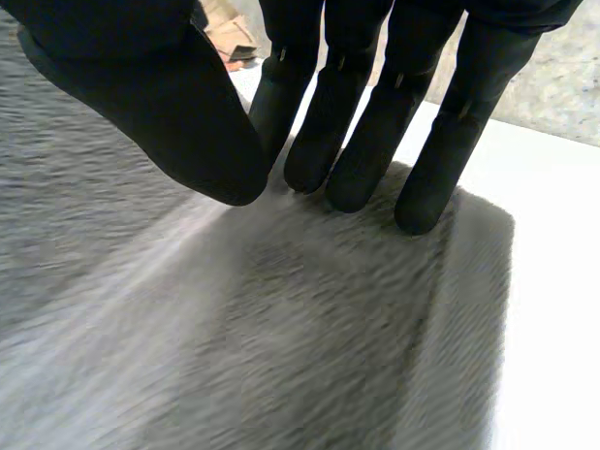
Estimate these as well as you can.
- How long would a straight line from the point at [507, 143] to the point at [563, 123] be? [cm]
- 15.5 cm.
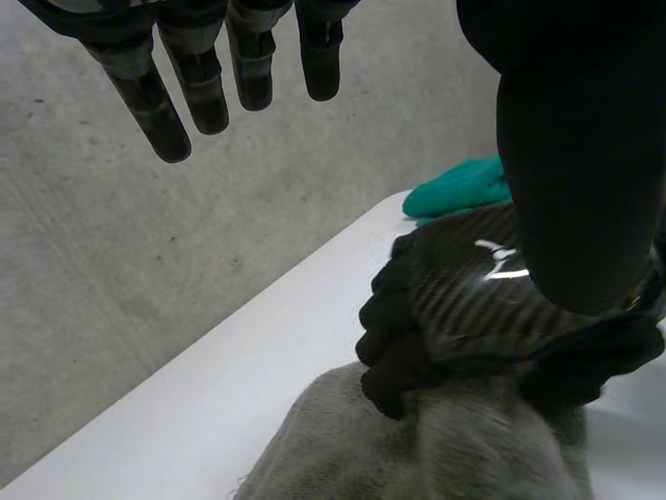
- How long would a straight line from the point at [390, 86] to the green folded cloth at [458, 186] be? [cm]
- 53.2 cm.
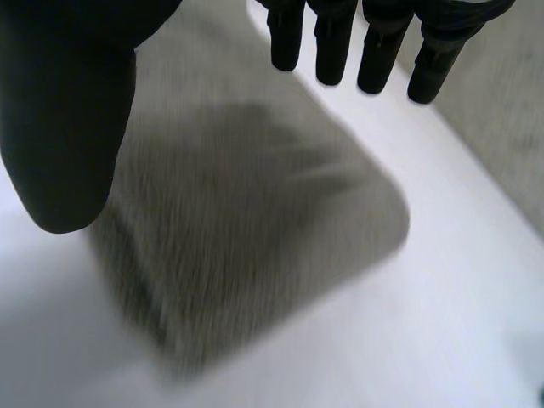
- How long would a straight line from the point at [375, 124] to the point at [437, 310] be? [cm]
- 22.1 cm.
